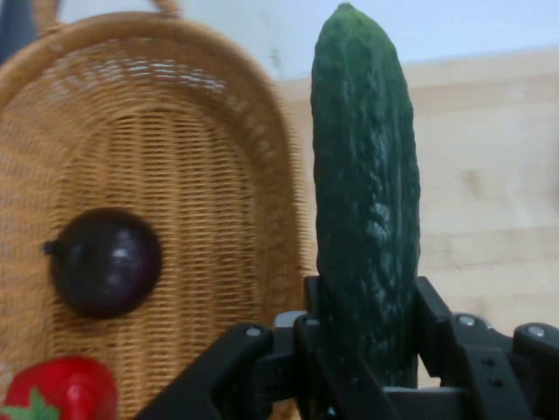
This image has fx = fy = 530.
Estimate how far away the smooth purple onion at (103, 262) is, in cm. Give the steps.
Real size ≈ 7.4 cm
Endpoints: (71, 222), (139, 305)
Size in the image = √((139 − 71)² + (305 − 222)²) = 107 px
Distance from the camera = focal length × real size / size in the image = 530 × 7.4 / 107 = 36.7 cm
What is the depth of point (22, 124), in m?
0.42
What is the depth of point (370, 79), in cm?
15.4
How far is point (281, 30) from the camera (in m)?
0.45
